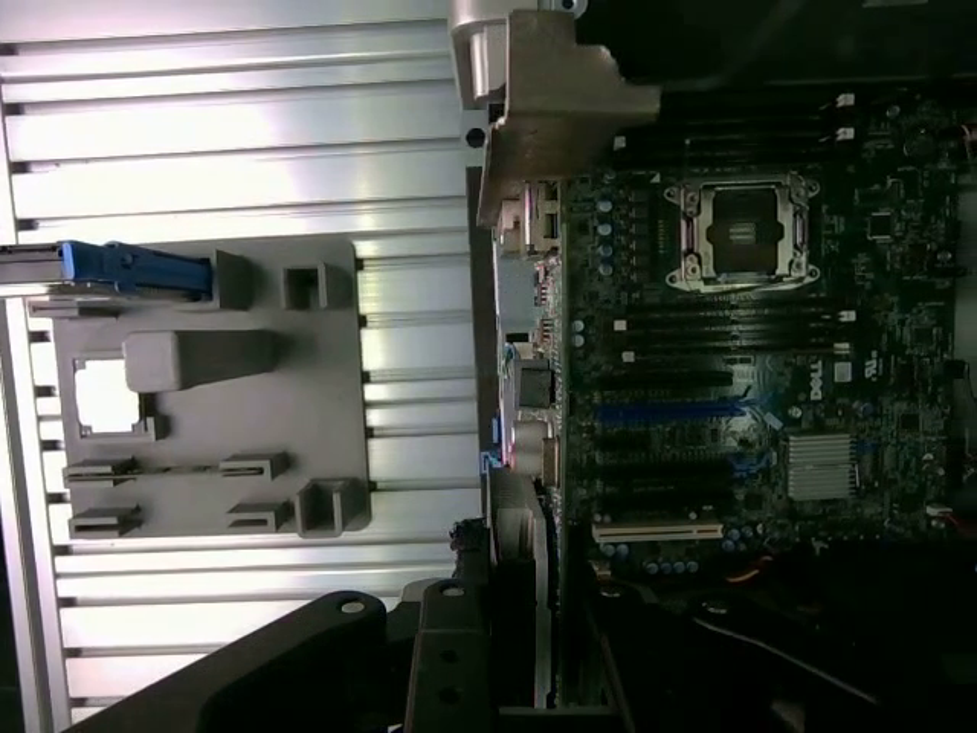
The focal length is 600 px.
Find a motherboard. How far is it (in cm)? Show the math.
Location: (744, 336)
Edge pixels: (748, 566), (753, 119)
Apparent size = √((753 - 748)² + (566 - 119)²) = 447 px
Real size ≈ 29.4 cm
Depth = focal length × real size / apparent size = 600 × 29.4 / 447 = 39.5 cm
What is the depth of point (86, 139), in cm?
41.9
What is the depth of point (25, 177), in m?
0.42
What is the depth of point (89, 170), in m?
0.42
